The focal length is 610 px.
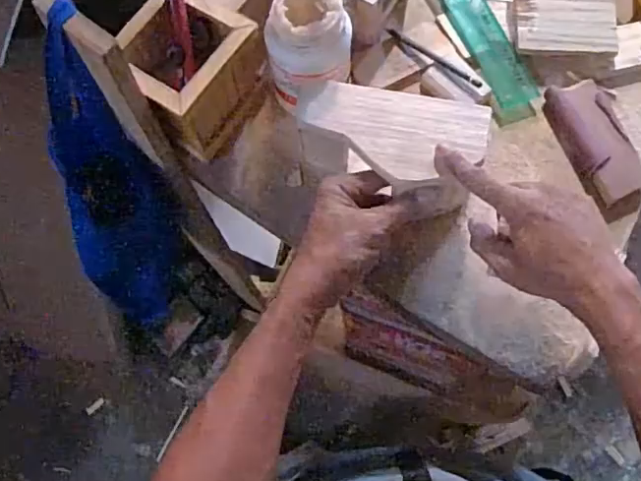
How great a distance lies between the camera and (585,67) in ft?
1.953

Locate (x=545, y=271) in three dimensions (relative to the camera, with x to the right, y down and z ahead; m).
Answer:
(0.166, 0.025, 0.429)

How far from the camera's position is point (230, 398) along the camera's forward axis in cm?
42.2

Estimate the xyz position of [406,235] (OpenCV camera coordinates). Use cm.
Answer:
(8.1, -0.5, 56.6)

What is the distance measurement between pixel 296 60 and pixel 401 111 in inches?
3.94

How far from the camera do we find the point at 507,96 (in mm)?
587

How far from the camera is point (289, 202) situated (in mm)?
589

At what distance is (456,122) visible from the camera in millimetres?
490

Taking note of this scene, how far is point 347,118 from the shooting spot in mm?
497

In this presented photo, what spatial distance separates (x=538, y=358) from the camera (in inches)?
20.59

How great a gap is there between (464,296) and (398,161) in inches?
5.97

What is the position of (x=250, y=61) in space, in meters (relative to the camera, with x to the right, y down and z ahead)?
(-0.074, -0.173, 0.579)

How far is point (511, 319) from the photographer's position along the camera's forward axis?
0.539 m

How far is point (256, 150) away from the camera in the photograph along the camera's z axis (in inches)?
23.39
